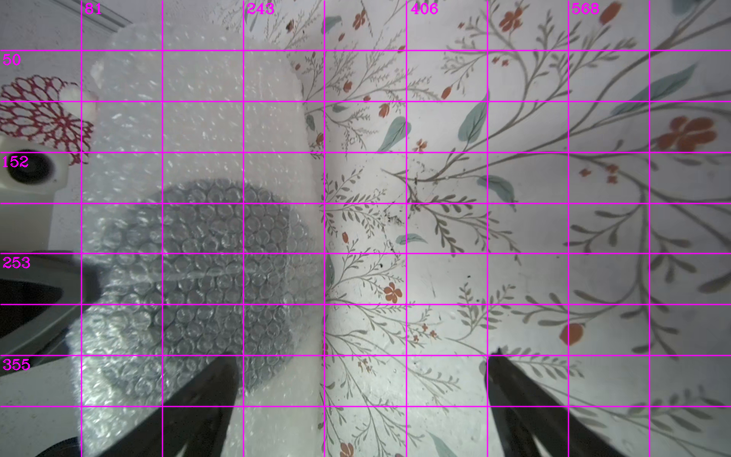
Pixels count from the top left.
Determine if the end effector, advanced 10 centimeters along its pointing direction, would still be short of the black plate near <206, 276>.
no
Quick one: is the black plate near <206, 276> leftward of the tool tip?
yes
